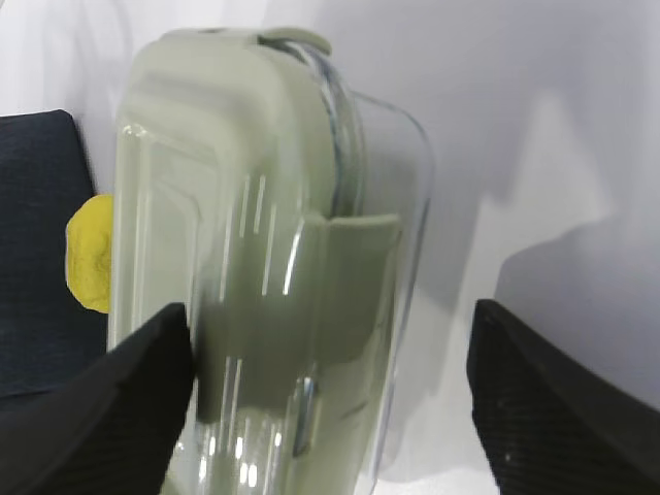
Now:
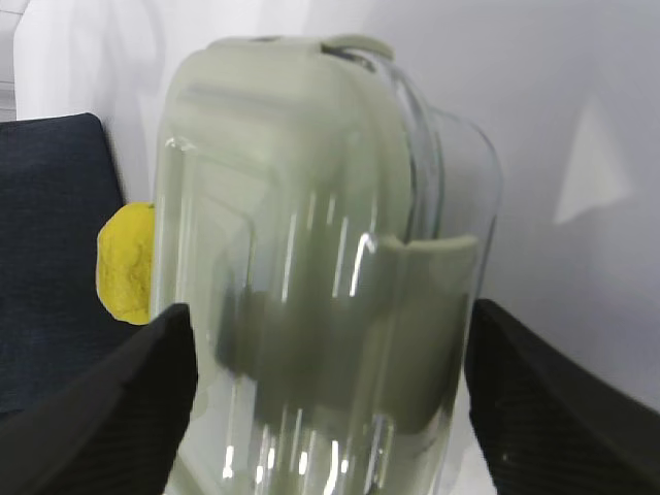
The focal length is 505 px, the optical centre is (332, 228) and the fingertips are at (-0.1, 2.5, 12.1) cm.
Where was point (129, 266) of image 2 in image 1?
[96, 255]
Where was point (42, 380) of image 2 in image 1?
[15, 369]
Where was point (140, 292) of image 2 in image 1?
[108, 280]
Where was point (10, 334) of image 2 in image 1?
out of view
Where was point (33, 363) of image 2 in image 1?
[5, 352]
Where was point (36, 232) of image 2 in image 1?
[7, 225]
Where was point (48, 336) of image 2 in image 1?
[20, 326]
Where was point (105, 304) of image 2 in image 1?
[74, 293]
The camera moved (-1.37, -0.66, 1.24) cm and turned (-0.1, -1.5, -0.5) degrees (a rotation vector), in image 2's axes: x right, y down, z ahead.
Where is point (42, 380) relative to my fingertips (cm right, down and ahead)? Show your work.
In image 1: (15, 369)
Lens distortion: small
Without the rotation = (15, 369) rotated by (0.1, 1.5, 0.5) degrees = (32, 363)
Shift in y = 363 - 380 = -17 px
Pixels from centre = 363 - 228 = 135 px
Depth = (focal length * move down - pixels from centre * move ahead) / shift = (505 * (-0.66) - 135 * 1.24) / (-17) = (-333.3 - 167.4) / (-17) = -500.7 / (-17) = 29.5 cm
Right of the camera ~ -16.8 cm
Down from the camera ~ 8.7 cm
Offset = (right, down, depth) - fingertips = (-16.8, 8.7, 29.5) - (-0.1, 2.5, 12.1) = (-16.7, 6.2, 17.4) cm
Would the fingertips close on that exact spot? no
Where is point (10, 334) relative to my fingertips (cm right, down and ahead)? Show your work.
In image 1: out of view, so can't triangulate
Estimated depth ~ 28.7 cm
Right of the camera ~ -18.1 cm
Down from the camera ~ 6.0 cm
Offset = (right, down, depth) - fingertips = (-18.1, 6.0, 28.7) - (-0.1, 2.5, 12.1) = (-18.0, 3.5, 16.6) cm
Would the fingertips close on that exact spot? no
